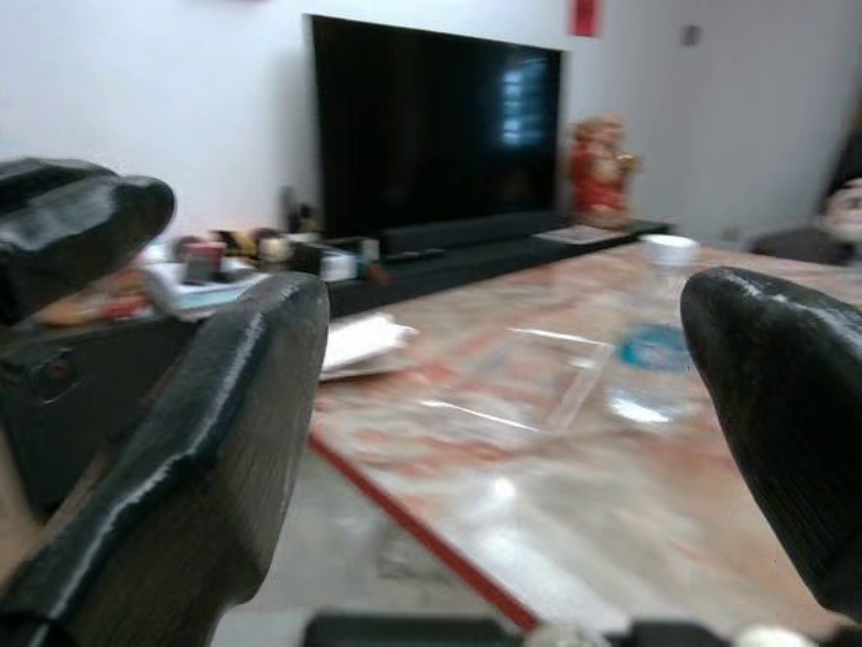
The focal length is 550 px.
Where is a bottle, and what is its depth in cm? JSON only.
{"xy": [653, 337], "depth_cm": 38.1}
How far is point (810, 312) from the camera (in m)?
0.072
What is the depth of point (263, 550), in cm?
7.1
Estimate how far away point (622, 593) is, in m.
0.258
